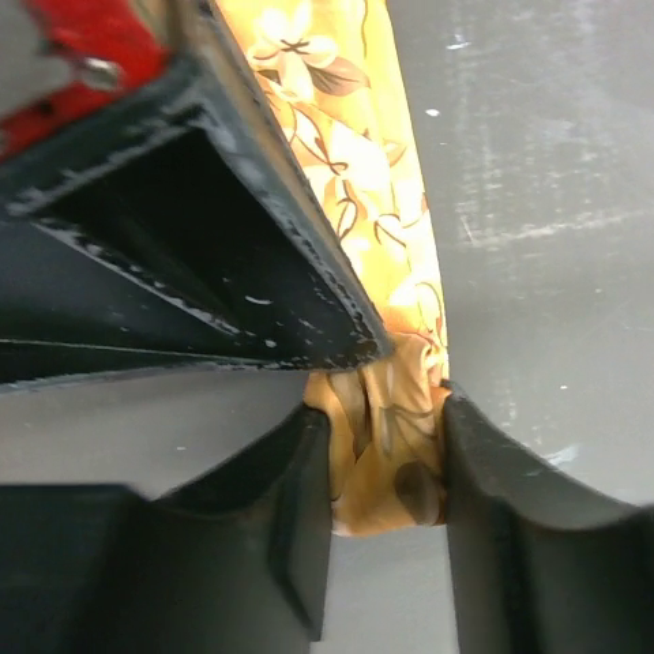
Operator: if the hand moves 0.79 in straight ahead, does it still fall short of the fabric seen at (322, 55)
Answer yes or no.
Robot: yes
